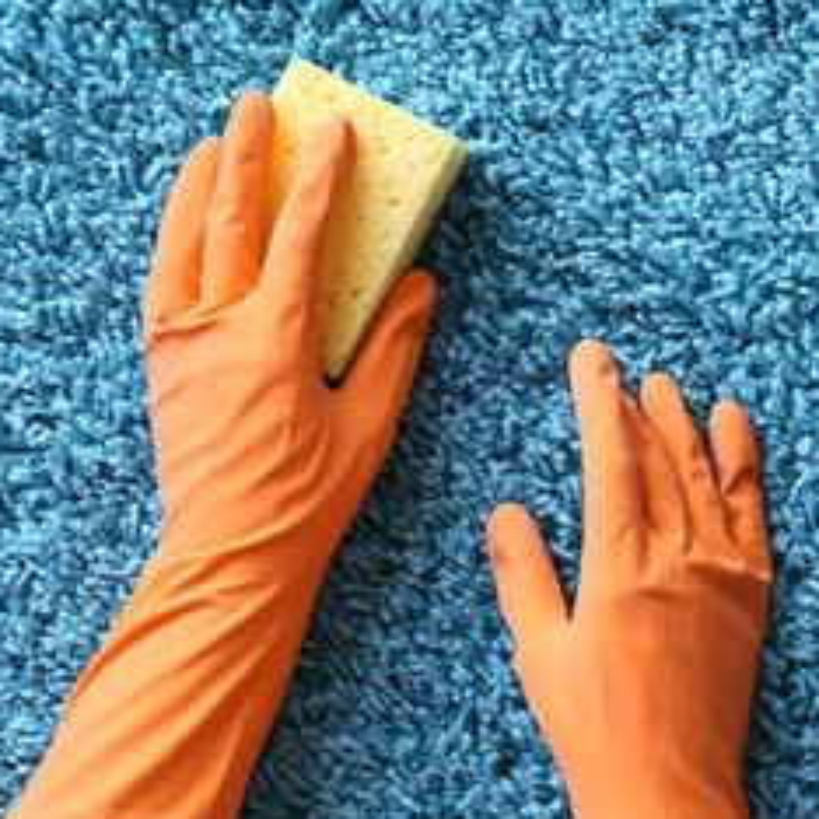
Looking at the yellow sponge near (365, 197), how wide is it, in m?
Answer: 0.06
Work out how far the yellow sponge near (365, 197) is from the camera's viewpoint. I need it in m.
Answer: 0.88
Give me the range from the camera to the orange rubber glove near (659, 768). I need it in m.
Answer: 0.85
